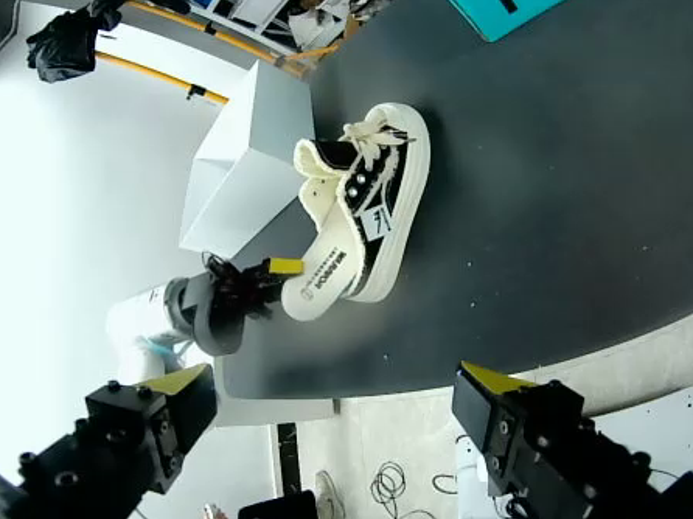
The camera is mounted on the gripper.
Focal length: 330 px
Find the distance between the spot at (x=445, y=373) and the camera. I need it in metres. Leave out the unit. 0.310
How far from the spot at (x=445, y=373) is the spot at (x=316, y=70)? I need it in metres. Leave out the unit. 0.688
What's the depth of the spot at (x=188, y=112) in this frame? I need it in metres. Leave out the unit. 1.695
